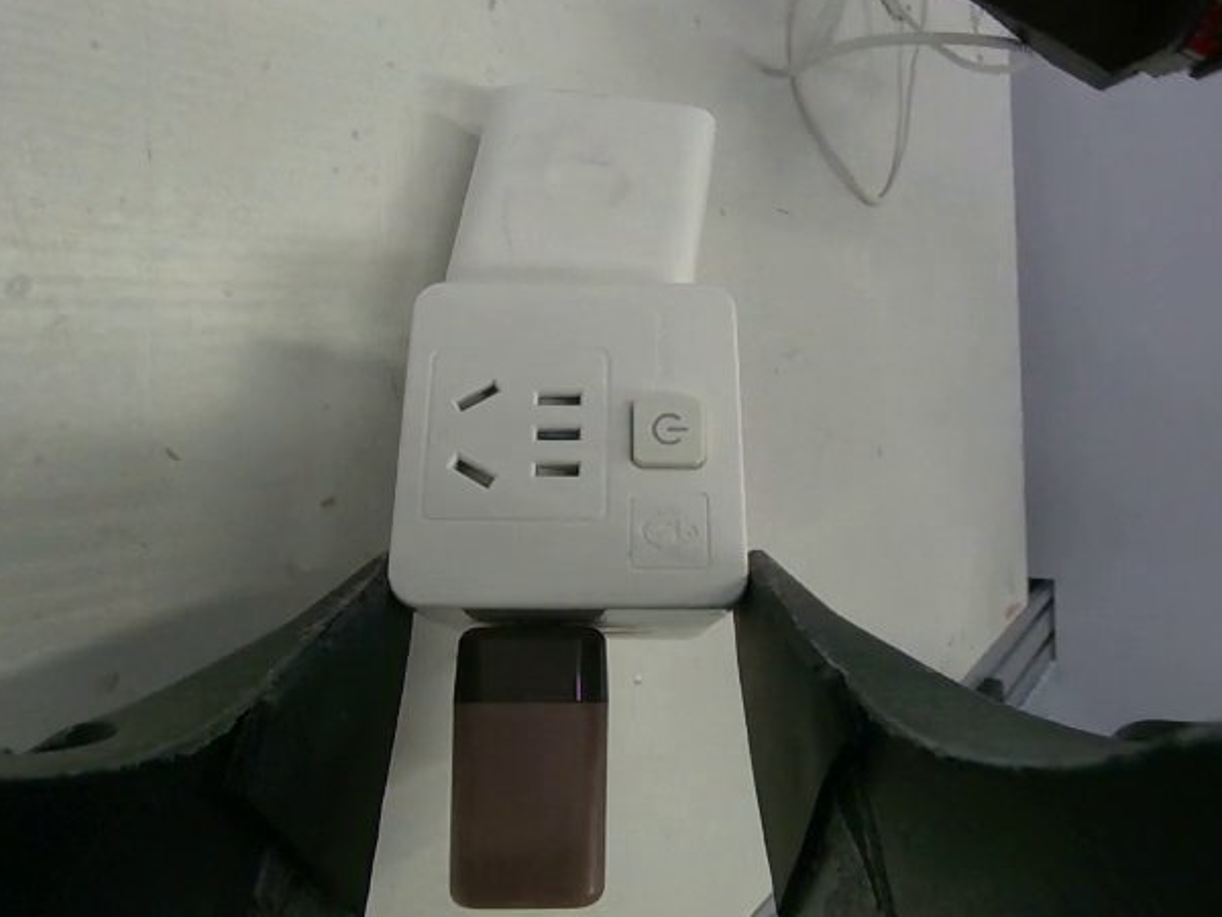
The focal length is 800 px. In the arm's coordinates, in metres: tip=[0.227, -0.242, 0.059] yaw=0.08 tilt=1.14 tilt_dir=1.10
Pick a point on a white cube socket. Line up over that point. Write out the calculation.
White cube socket: at (569, 443)
Where the gripper would land: (578, 565)
Error right in the image ≈ -0.012 m
Error up in the image ≈ 0.023 m
Image right, in the arm's axes = (cos(yaw), sin(yaw)) = (cos(0.08), sin(0.08)) = (0.997, 0.080)
Image up, in the arm's axes = (-sin(yaw), cos(yaw)) = (-0.080, 0.997)
Move = error right · image right + error up · image up = -0.012 · (0.997, 0.080) + 0.023 · (-0.080, 0.997) = (-0.014, 0.022) m
Target = tip + move = (0.227, -0.242) + (-0.014, 0.022) = (0.213, -0.220) m
Length of the move = √((-0.014)² + 0.022²) = 0.026 m
Already lined up (within 0.02 m)? 0.026 ≥ 0.02, so no
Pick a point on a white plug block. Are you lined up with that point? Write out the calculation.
White plug block: at (585, 188)
Where the gripper would land: (578, 565)
Error right in the image ≈ 0.016 m
Error up in the image ≈ 0.079 m
Image right, in the arm's axes = (cos(yaw), sin(yaw)) = (cos(0.08), sin(0.08)) = (0.997, 0.080)
Image up, in the arm's axes = (-sin(yaw), cos(yaw)) = (-0.080, 0.997)
Move = error right · image right + error up · image up = 0.016 · (0.997, 0.080) + 0.079 · (-0.080, 0.997) = (0.010, 0.080) m
Target = tip + move = (0.227, -0.242) + (0.010, 0.080) = (0.237, -0.162) m
Length of the move = √(0.010² + 0.080²) = 0.081 m
Lined up (within 0.02 m)? 0.081 ≥ 0.02, so no
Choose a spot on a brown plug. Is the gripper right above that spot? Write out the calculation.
Brown plug: at (532, 765)
Where the gripper would land: (578, 565)
Error right in the image ≈ -0.019 m
Error up in the image ≈ -0.030 m
Image right, in the arm's axes = (cos(yaw), sin(yaw)) = (cos(0.08), sin(0.08)) = (0.997, 0.080)
Image up, in the arm's axes = (-sin(yaw), cos(yaw)) = (-0.080, 0.997)
Move = error right · image right + error up · image up = -0.019 · (0.997, 0.080) + (-0.030) · (-0.080, 0.997) = (-0.017, -0.031) m
Target = tip + move = (0.227, -0.242) + (-0.017, -0.031) = (0.210, -0.273) m
Length of the move = √((-0.017)² + (-0.031)²) = 0.035 m
Lined up (within 0.02 m)? 0.035 ≥ 0.02, so no
